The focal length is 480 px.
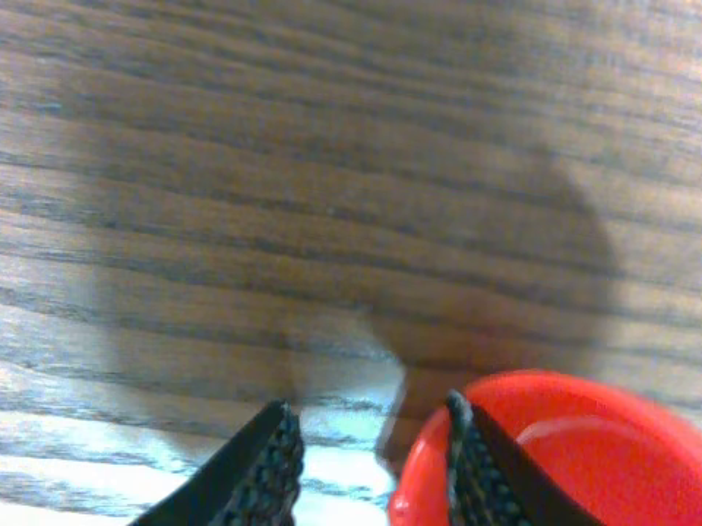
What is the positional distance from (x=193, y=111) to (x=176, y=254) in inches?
1.07

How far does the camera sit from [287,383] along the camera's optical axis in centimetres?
10.2

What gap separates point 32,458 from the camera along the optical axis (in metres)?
0.10

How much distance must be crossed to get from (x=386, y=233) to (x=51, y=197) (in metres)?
0.06

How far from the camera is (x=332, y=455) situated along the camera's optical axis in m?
0.11

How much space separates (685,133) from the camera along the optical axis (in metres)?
0.10

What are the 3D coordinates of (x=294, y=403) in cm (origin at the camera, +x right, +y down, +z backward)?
(-1.2, 3.0, -10.3)

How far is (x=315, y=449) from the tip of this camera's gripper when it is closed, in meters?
0.02

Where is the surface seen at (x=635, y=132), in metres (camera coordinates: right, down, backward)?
(0.061, -0.028, -0.098)

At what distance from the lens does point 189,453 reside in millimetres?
103

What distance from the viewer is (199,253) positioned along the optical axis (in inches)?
3.72

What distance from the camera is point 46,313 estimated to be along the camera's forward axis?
9.4 cm

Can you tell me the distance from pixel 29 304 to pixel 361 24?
0.08m

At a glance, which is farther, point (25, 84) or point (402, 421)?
point (402, 421)

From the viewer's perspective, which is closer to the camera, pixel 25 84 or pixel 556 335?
pixel 25 84

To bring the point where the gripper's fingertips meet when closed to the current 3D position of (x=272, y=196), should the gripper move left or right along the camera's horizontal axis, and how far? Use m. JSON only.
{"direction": "left", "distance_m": 0.020}

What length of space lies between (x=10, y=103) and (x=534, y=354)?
11.4cm

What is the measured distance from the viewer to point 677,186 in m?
0.10

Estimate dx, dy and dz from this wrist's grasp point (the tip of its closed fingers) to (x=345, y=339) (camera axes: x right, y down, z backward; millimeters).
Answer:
(-6, -17, -6)

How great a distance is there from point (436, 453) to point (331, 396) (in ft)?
0.09

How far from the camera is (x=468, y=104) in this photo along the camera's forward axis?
93 mm

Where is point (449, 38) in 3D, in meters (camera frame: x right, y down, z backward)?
(0.019, -0.043, -0.090)
